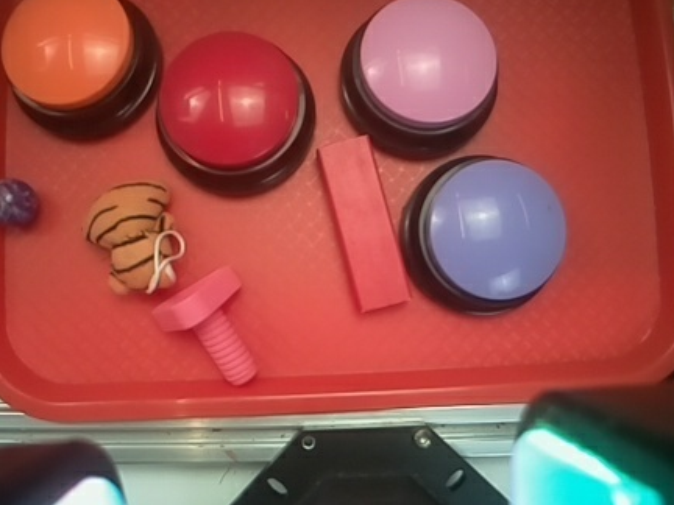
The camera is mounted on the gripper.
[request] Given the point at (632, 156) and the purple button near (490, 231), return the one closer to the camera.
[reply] purple button near (490, 231)
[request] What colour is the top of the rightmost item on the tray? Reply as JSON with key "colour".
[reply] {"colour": "blue"}
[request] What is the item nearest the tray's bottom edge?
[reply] It is a pink toy bolt with a threaded shaft.
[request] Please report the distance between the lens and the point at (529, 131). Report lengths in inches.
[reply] 11.7
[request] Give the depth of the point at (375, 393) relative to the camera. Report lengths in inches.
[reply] 10.5
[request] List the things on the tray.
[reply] four dome buttons, a red block, a pink toy bolt, a tiger-striped plush, a dark purple ball
